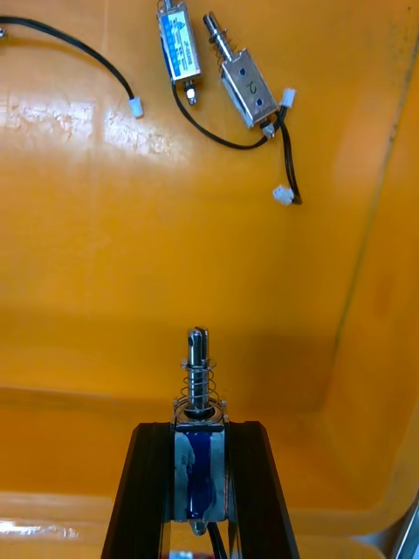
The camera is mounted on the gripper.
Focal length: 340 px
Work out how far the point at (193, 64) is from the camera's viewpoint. 15.2 centimeters from the camera.
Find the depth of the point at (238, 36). 16.2 centimeters or so.
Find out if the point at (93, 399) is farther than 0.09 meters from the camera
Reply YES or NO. YES.
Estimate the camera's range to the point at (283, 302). About 20.2 centimeters.
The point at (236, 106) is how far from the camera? Roughly 17.0 centimeters from the viewpoint.
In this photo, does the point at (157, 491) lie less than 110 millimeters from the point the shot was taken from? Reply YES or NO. YES.
